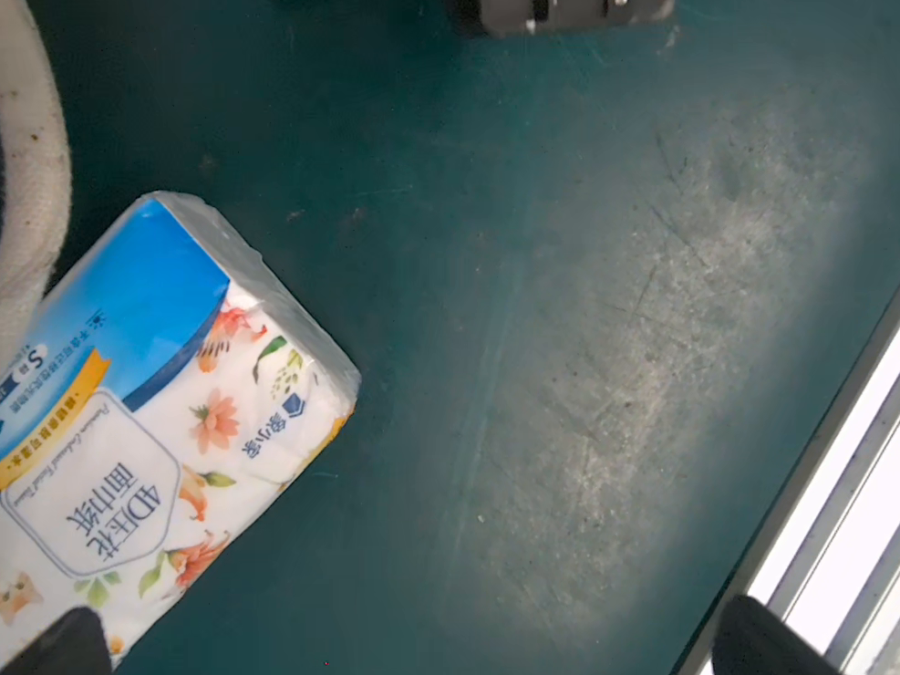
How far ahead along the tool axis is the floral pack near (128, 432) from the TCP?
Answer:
0.066 metres
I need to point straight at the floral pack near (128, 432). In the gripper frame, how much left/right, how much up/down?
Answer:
0.077 metres left; 0.030 metres down
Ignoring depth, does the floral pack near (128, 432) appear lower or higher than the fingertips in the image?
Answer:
higher
